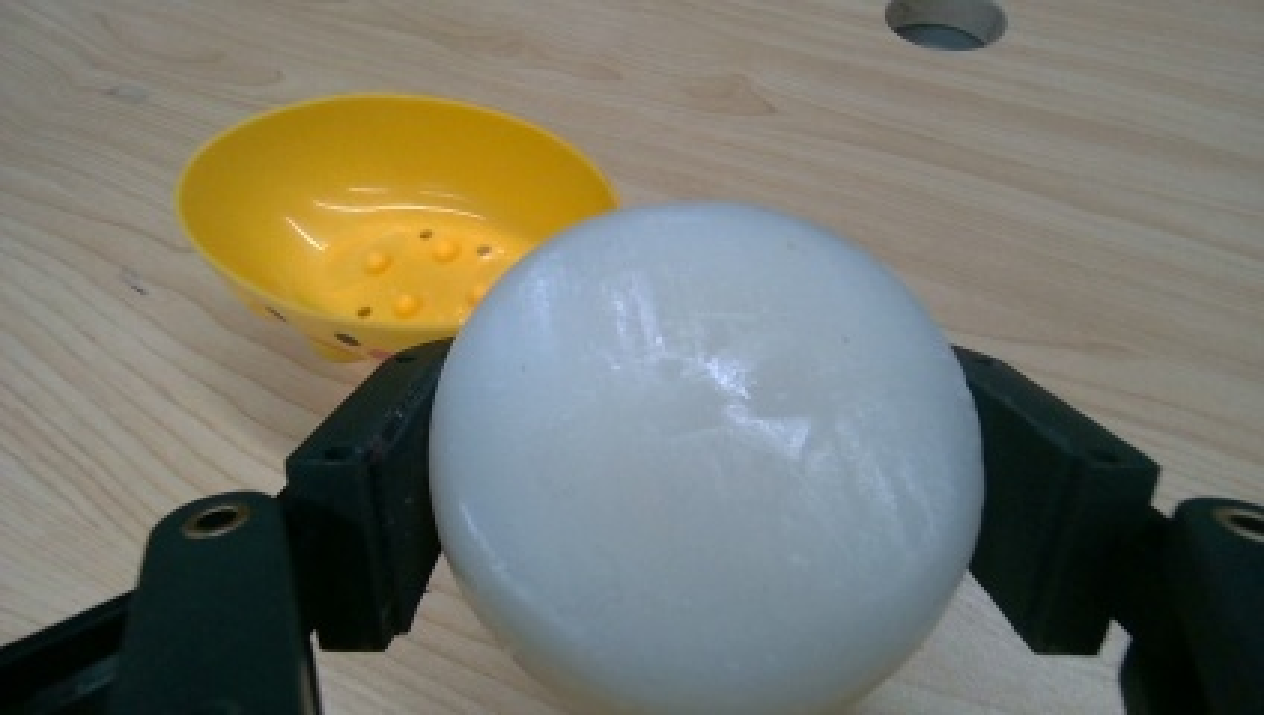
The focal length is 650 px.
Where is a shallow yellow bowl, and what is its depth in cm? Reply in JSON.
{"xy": [365, 204], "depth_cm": 20.1}
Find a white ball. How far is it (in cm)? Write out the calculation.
Location: (708, 463)
Edge pixels: (433, 458), (979, 458)
Size in pixels = 979 - 433 = 546 px
Real size ≈ 6.2 cm
Distance from the camera = focal length · real size / size in pixels = 650 · 6.2 / 546 = 7.4 cm
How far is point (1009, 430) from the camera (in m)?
0.076
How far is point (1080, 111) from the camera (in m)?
0.244
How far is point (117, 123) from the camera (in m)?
0.286
